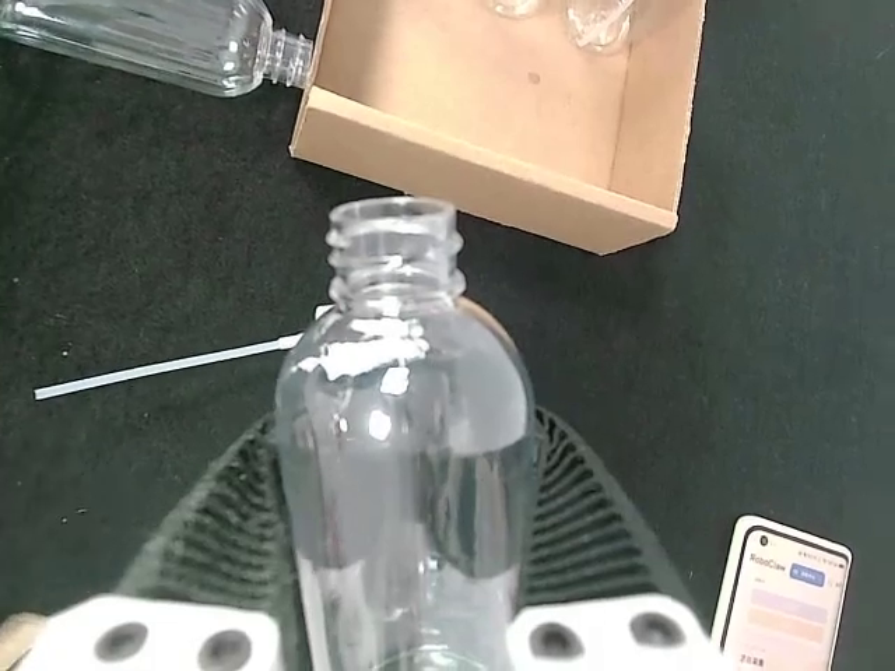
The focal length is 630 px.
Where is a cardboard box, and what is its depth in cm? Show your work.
Location: (476, 176)
Edges: (310, 84), (689, 131)
Size in the image = sqrt((689 - 310)**2 + (131 - 84)**2) = 382 px
Actual size ~ 15.3 cm
Distance = focal length * actual size / size in the image = 630 * 15.3 / 382 = 25.2 cm
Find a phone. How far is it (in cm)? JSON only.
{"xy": [782, 594], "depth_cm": 31.3}
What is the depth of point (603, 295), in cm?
29.3
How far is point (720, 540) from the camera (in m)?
0.30
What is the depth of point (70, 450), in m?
0.22
